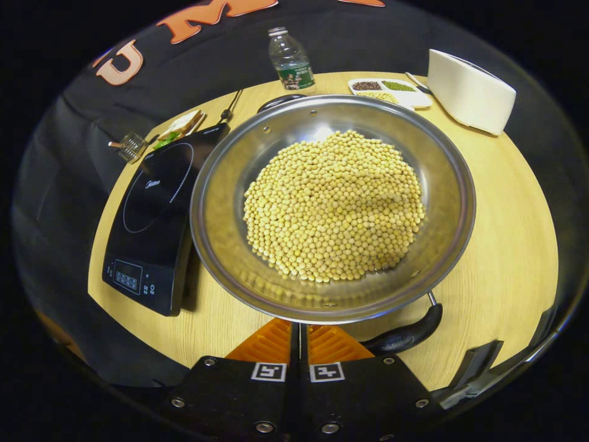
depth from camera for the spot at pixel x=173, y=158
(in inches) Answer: 11.0 in, roughly.
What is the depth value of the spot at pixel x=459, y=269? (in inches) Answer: 5.7 in or so.
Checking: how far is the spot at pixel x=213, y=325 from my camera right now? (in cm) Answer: Its depth is about 19.5 cm.
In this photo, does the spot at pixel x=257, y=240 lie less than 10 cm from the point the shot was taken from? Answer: nope
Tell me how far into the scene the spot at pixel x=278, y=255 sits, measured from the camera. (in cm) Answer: Depth: 18.3 cm.
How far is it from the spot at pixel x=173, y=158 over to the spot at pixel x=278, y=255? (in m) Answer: 0.272 m
